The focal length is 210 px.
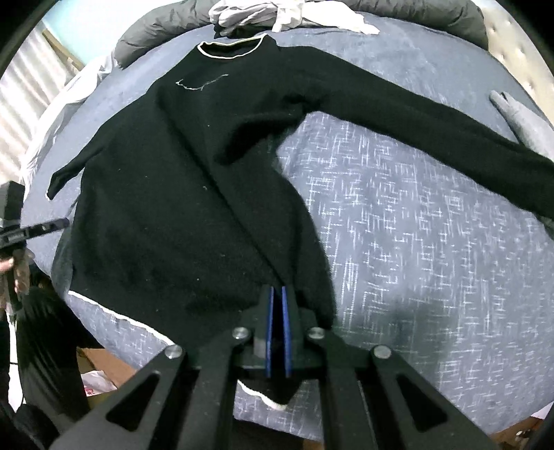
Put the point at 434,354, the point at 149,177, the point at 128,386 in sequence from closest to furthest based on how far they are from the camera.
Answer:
the point at 128,386
the point at 434,354
the point at 149,177

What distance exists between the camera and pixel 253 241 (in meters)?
0.153

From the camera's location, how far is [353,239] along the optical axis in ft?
0.553

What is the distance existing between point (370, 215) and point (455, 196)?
10.1 cm

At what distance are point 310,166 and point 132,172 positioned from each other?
0.227 meters

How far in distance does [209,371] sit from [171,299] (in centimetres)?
11.9

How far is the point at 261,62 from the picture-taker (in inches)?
10.18

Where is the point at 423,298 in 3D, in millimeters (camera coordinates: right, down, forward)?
(116, 50, 134)

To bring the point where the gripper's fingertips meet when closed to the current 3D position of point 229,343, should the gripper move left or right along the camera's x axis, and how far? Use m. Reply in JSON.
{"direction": "left", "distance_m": 0.019}

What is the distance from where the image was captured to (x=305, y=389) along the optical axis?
0.127 meters

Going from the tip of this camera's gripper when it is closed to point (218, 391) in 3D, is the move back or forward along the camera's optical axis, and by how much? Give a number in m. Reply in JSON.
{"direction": "back", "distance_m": 0.083}

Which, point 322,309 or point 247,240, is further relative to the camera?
point 247,240

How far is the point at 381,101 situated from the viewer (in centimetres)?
18.9

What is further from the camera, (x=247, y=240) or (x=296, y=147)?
(x=296, y=147)

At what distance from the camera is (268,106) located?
0.227 m

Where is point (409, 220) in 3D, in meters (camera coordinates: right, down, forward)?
(0.116, -0.013, 0.162)

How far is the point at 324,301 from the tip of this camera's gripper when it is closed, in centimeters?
3.3

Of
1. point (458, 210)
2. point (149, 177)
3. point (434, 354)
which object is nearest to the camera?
point (434, 354)

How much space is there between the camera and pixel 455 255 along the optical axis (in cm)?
13.8

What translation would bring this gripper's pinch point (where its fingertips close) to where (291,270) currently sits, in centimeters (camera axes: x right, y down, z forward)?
(0.8, -1.4, 0.7)

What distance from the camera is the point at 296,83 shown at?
225mm

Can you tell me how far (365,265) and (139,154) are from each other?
0.303m

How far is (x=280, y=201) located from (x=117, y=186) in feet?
0.764

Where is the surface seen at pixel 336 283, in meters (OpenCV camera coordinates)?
(0.045, 0.036, 0.157)

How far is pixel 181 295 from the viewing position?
0.503ft

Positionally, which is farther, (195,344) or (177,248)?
(177,248)

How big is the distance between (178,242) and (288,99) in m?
0.212
